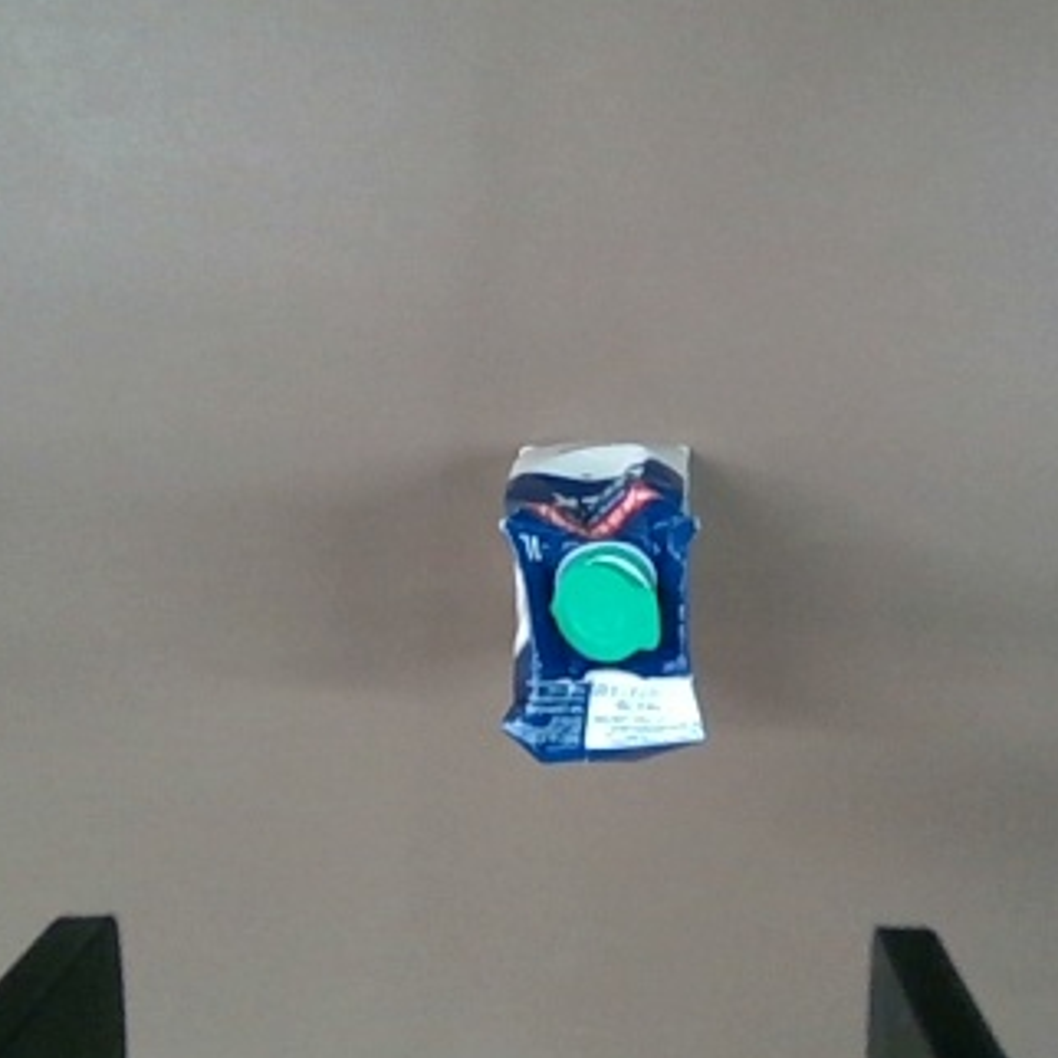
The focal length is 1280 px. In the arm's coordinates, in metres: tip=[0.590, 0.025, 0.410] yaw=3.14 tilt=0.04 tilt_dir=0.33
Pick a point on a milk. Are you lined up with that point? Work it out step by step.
Milk: at (606, 606)
Where the gripper would land: (577, 591)
Error right in the picture ≈ 0.008 m
Error up in the picture ≈ -0.004 m
Picture right, in the arm's axes = (cos(yaw), sin(yaw)) = (cos(3.14), sin(3.14)) = (-1.000, 0.002)
Picture up, in the arm's axes = (-sin(yaw), cos(yaw)) = (-0.002, -1.000)
Move = error right × picture right + error up × picture up = 0.008 × (-1.000, 0.002) + (-0.004) × (-0.002, -1.000) = (-0.008, 0.004) m
Goal = tip + move = (0.590, 0.025) + (-0.008, 0.004) = (0.582, 0.029) m
Length of the move = √((-0.008)² + 0.004²) = 0.009 m
Lined up (within 0.02 m)? 0.009 < 0.02, so yes
